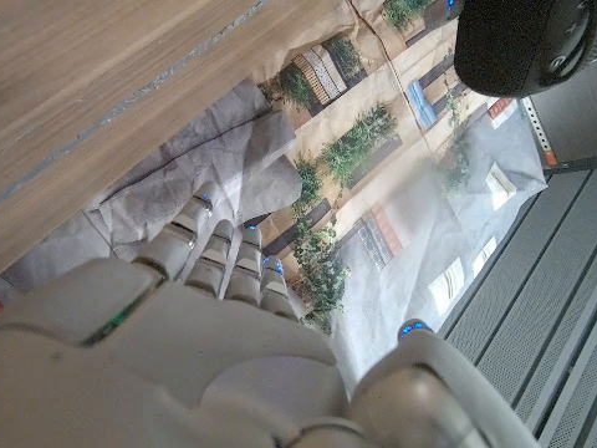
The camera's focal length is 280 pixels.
the spot at (312, 299) depth (from camera): 66.9 centimetres.
depth at the spot at (108, 219): 48.3 centimetres.
nearer to lens (the spot at (402, 116) / the spot at (302, 108)): The spot at (302, 108).
depth of the spot at (342, 19): 71.0 centimetres.
camera-to-spot at (521, 268) distance: 175.8 centimetres.
camera range to the spot at (580, 256): 161.4 centimetres.
